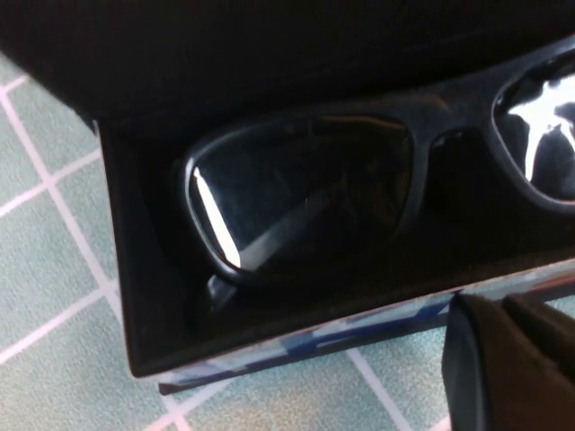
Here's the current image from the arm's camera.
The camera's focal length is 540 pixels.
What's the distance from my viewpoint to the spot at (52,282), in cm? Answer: 18.3 cm
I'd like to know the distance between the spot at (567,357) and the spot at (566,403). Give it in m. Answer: 0.016 m
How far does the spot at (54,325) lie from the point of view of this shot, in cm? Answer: 17.8 cm
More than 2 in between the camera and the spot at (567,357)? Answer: yep
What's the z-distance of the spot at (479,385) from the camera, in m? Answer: 0.075 m
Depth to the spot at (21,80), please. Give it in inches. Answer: 8.2 in
